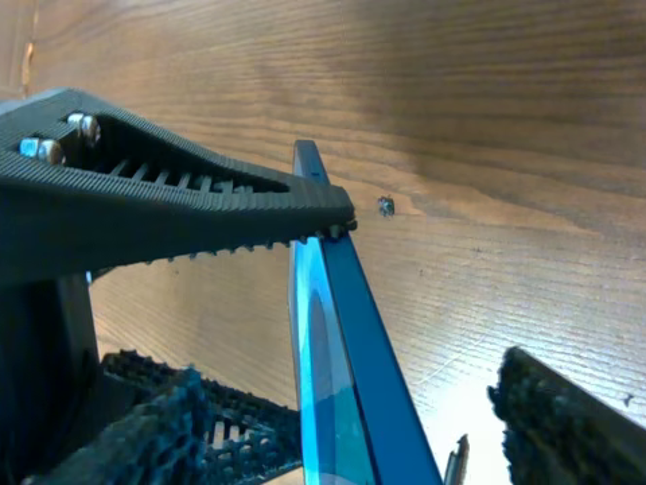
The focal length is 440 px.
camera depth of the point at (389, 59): 30 cm
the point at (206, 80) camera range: 43 cm
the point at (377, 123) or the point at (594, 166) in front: the point at (594, 166)
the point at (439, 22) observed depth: 27 cm
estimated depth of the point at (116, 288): 51 cm
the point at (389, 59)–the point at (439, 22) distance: 4 cm
